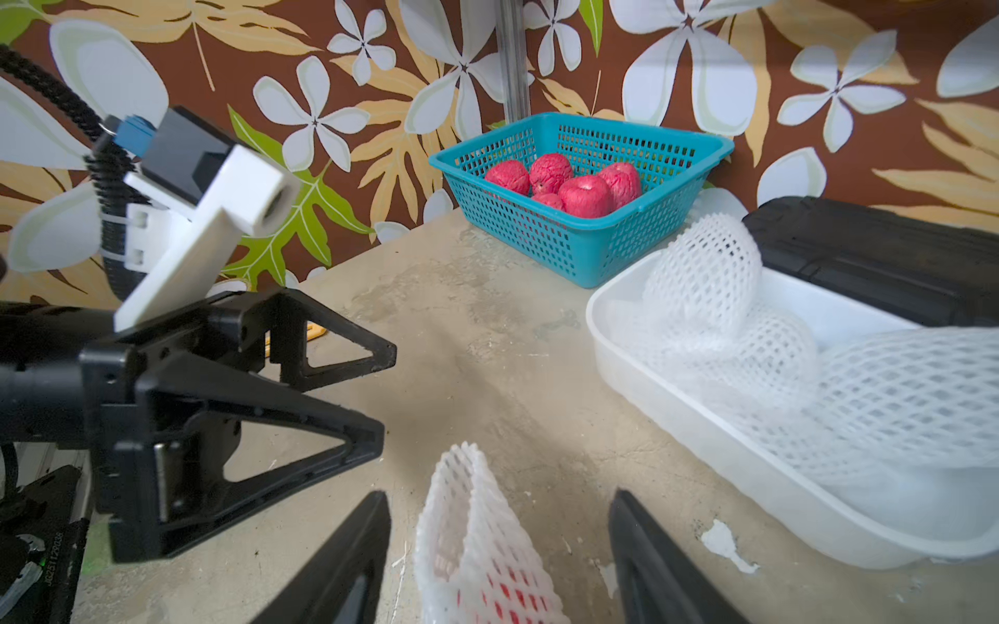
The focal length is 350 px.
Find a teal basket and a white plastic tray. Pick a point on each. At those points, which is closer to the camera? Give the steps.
Teal basket: at (584, 248), depth ≈ 36.7 cm
White plastic tray: at (820, 518), depth ≈ 18.5 cm
Comparison: 18.5 < 36.7
Answer: white plastic tray
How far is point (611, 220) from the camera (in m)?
0.328
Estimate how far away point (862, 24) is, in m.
0.319
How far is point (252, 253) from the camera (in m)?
0.538
